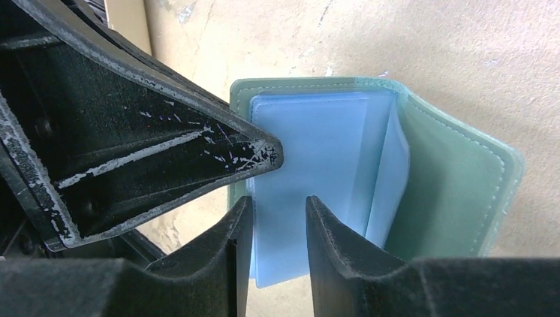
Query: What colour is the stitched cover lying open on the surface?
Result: The stitched cover is green.
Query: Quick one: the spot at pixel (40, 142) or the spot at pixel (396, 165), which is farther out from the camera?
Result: the spot at pixel (396, 165)
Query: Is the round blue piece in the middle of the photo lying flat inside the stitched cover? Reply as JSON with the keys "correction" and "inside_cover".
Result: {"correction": "The blue piece is not round; it is roughly rectangular with straight edges.", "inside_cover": true}
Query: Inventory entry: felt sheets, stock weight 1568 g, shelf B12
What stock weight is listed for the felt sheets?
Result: The listed stock weight is 1568 g.
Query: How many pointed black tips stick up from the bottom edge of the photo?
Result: Two tips
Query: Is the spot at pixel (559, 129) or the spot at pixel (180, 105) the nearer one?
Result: the spot at pixel (180, 105)
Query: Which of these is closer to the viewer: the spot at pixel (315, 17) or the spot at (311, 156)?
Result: the spot at (311, 156)
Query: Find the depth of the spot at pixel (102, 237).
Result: 108 millimetres
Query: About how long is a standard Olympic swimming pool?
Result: 50 metres
